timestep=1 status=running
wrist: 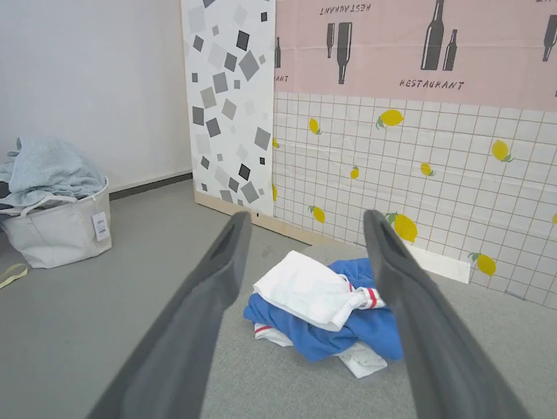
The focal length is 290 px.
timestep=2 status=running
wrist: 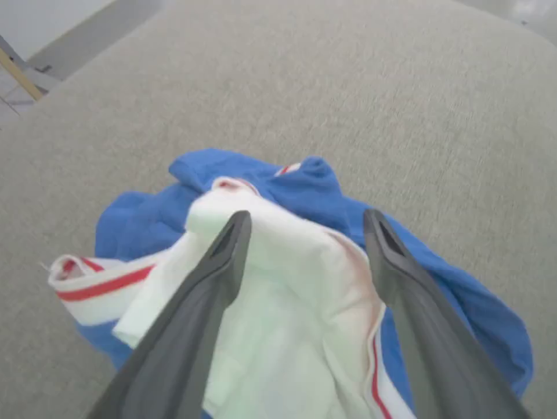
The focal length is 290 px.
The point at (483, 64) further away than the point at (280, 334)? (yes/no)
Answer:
Yes
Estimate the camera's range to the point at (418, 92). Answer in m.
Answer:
About 0.244 meters
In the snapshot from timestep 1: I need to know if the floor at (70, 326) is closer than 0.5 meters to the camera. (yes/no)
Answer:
No
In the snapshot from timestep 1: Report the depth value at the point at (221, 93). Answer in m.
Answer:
About 1.231 meters
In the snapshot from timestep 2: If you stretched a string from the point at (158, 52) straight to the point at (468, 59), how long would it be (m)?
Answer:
About 0.314 meters
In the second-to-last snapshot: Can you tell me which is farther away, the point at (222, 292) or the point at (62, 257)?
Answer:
The point at (62, 257)
